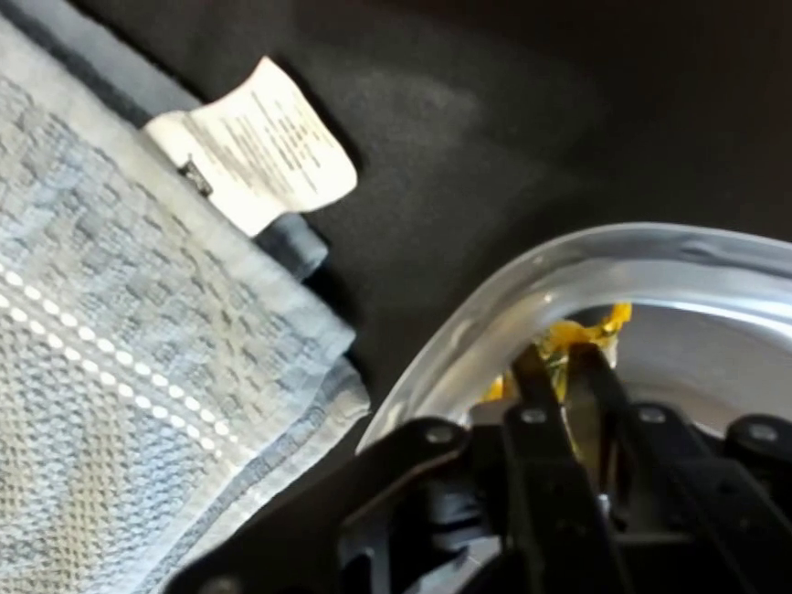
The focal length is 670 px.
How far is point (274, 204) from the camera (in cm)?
15.5
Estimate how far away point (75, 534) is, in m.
0.211
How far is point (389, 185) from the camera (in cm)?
17.4
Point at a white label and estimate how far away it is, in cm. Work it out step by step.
Pixel: (264, 151)
Opposite edges: (211, 186), (314, 109)
Apparent span = √((314 - 211)² + (186 - 109)²) = 129 px
True span ≈ 3.0 cm
Depth = focal length × true span / apparent span = 670 × 3.0 / 129 = 15.6 cm
